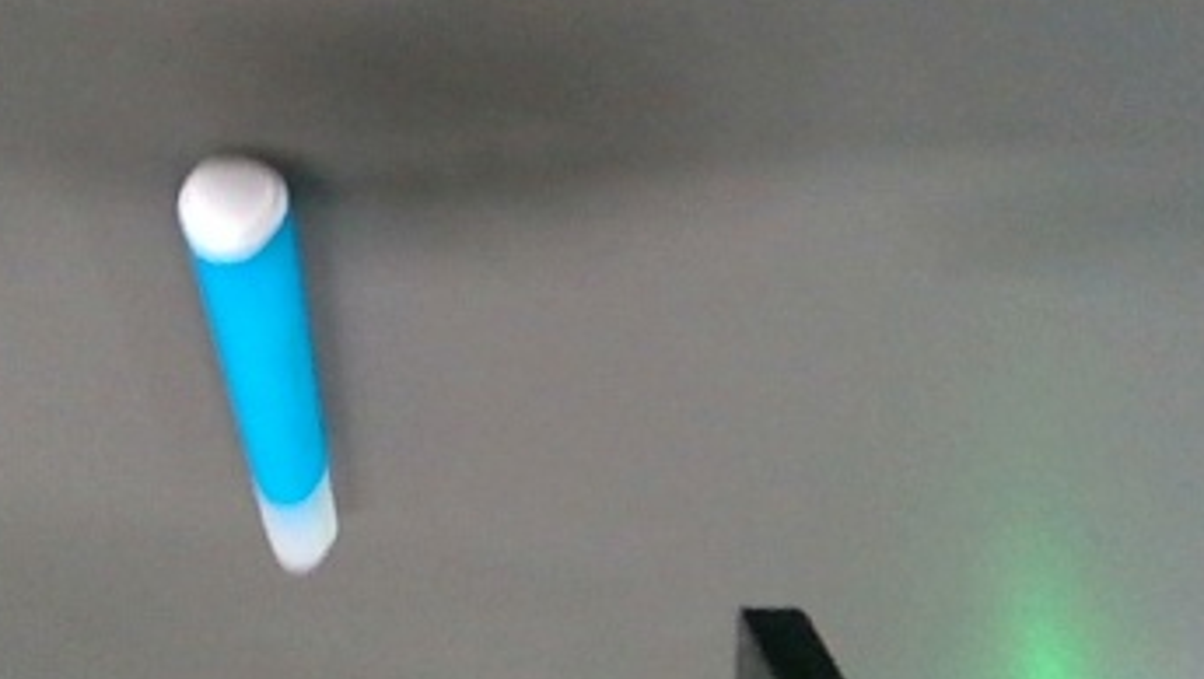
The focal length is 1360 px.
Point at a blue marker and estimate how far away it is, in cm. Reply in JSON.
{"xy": [236, 211], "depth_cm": 18.5}
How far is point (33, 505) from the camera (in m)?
0.30
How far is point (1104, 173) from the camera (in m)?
0.18
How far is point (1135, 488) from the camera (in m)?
0.27
